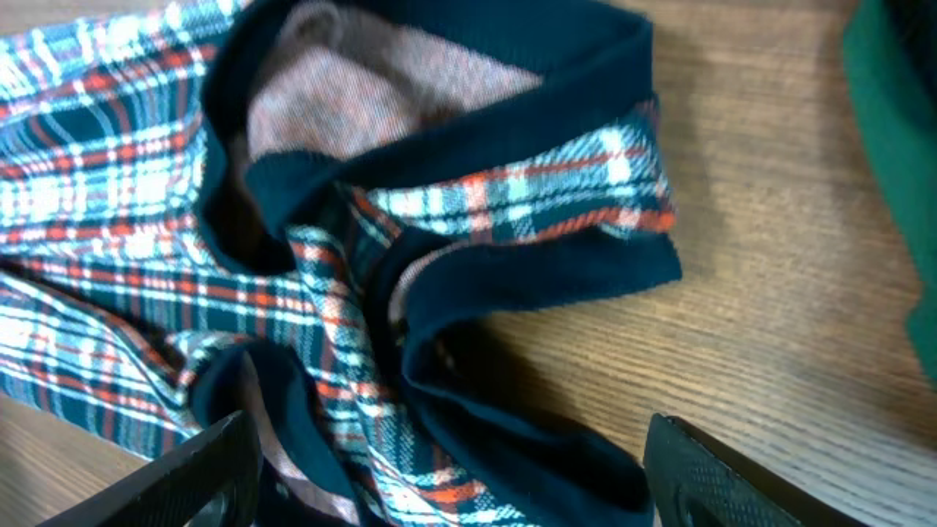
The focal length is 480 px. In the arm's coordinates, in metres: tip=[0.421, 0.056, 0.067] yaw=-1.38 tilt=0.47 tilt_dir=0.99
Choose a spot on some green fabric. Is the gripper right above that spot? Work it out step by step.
Green fabric: pixel (896, 116)
Where the gripper would land: (541, 338)
Offset right in the picture ≈ 0.092 m
Offset up in the picture ≈ 0.069 m
Picture right, in the arm's axes = (cos(yaw), sin(yaw)) = (cos(-1.38), sin(-1.38)) = (0.190, -0.982)
Picture up, in the arm's axes = (-sin(yaw), cos(yaw)) = (0.982, 0.190)
Move = offset right × picture right + offset up × picture up = 0.092 × (0.190, -0.982) + 0.069 × (0.982, 0.190) = (0.085, -0.077) m
New position = tip + move = (0.421, 0.056) + (0.085, -0.077) = (0.506, -0.021) m
Distance to move = √(0.085² + (-0.077)²) = 0.115 m
Lined up (within 0.02 m)? 0.115 ≥ 0.02, so no
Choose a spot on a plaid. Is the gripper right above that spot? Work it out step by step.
Plaid: pixel (125, 306)
Where the gripper would land: (541, 338)
Offset right in the picture ≈ -0.221 m
Offset up in the picture ≈ -0.006 m (as if seen from straight overhead; perspective puts the point's pixel above the landing spot)
Picture right, in the arm's axes = (cos(yaw), sin(yaw)) = (cos(-1.38), sin(-1.38)) = (0.190, -0.982)
Picture up, in the arm's axes = (-sin(yaw), cos(yaw)) = (0.982, 0.190)
Move = offset right × picture right + offset up × picture up = -0.221 × (0.190, -0.982) + (-0.006) × (0.982, 0.190) = (-0.048, 0.216) m
New position = tip + move = (0.421, 0.056) + (-0.048, 0.216) = (0.373, 0.272) m
Distance to move = √((-0.048)² + 0.216²) = 0.221 m
Lined up (within 0.02 m)? 0.221 ≥ 0.02, so no
